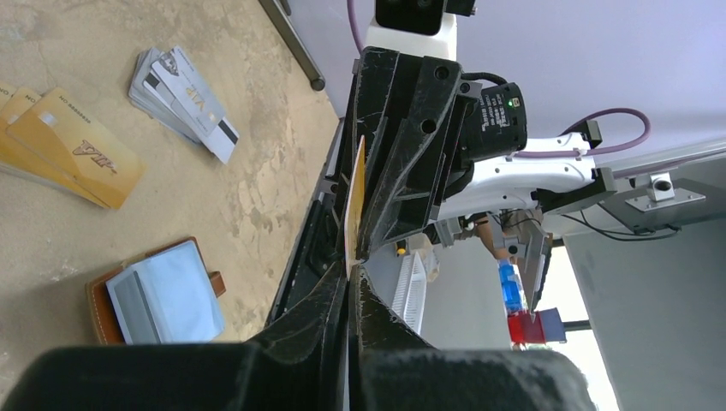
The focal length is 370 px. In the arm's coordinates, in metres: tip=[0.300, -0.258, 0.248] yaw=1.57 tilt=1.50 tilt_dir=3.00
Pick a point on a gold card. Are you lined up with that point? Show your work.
Gold card: at (56, 128)
Going straight down, the gripper lands at: (15, 332)
Gap right in the picture ≈ -0.042 m, after correcting for the viewing angle (in raw pixels, the point is right of the landing spot)
Gap up in the picture ≈ 0.133 m
Picture right, in the arm's axes = (cos(yaw), sin(yaw)) = (cos(1.57), sin(1.57)) = (0.001, 1.000)
Picture up, in the arm's axes = (-sin(yaw), cos(yaw)) = (-1.000, 0.001)
Move = gap right × picture right + gap up × picture up = -0.042 × (0.001, 1.000) + 0.133 × (-1.000, 0.001) = (-0.133, -0.042) m
Target = tip + move = (0.300, -0.258) + (-0.133, -0.042) = (0.167, -0.300) m
Distance to move = √((-0.133)² + (-0.042)²) = 0.139 m
Lined up (within 0.02 m)? 0.139 ≥ 0.02, so no
